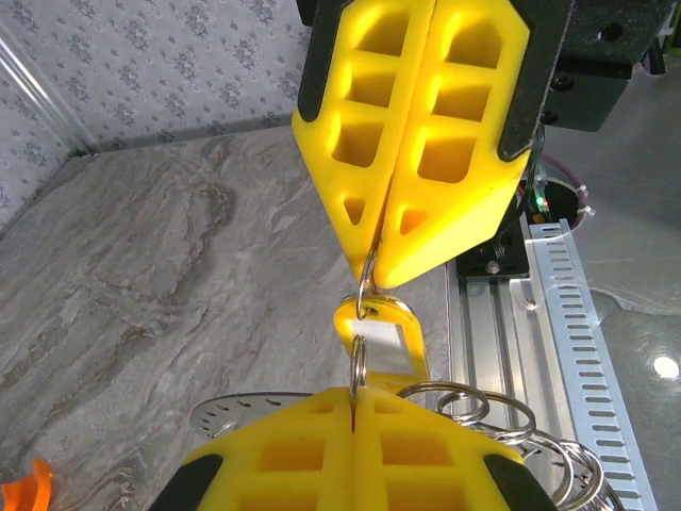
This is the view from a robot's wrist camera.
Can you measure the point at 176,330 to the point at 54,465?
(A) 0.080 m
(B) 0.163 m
B
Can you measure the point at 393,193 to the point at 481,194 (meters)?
0.018 m
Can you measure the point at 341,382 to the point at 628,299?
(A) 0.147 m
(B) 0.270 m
B
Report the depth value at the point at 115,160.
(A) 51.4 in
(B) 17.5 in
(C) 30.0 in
C
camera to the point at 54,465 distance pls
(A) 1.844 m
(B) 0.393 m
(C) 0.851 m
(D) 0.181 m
B
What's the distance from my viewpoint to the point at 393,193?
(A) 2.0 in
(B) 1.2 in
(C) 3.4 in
C
